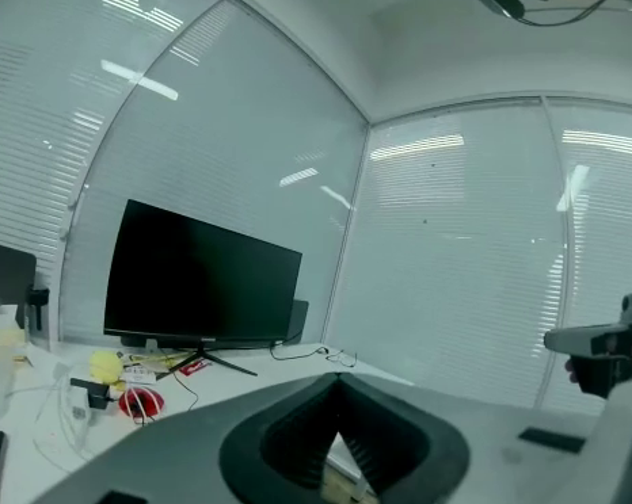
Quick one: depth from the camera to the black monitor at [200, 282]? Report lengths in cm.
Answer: 57.7 centimetres
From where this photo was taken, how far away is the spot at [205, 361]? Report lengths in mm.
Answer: 608 millimetres
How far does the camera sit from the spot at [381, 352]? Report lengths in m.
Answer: 0.944 metres
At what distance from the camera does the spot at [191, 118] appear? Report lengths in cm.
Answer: 66.4 centimetres
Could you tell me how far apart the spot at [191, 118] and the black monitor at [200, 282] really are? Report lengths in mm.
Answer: 622 millimetres
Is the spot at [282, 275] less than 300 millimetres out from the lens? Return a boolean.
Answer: false
